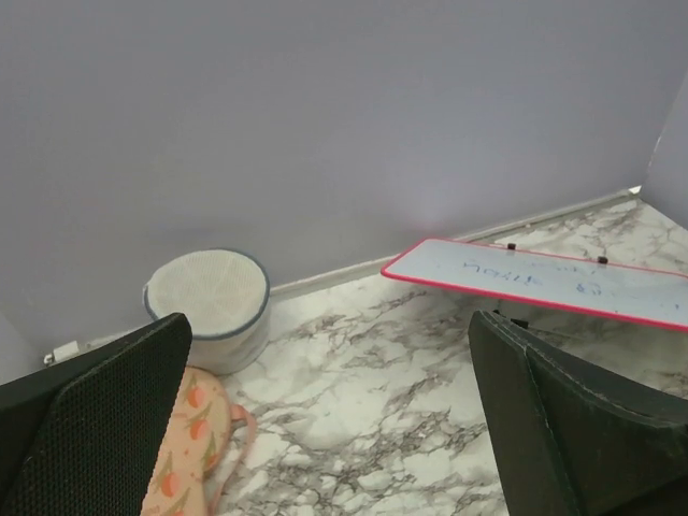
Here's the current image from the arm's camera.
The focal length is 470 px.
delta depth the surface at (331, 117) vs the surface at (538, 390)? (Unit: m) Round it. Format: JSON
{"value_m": 0.56}
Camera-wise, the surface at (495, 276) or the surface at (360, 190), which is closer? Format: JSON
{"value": "surface at (495, 276)"}
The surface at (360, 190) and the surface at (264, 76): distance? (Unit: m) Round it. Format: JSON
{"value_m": 0.24}
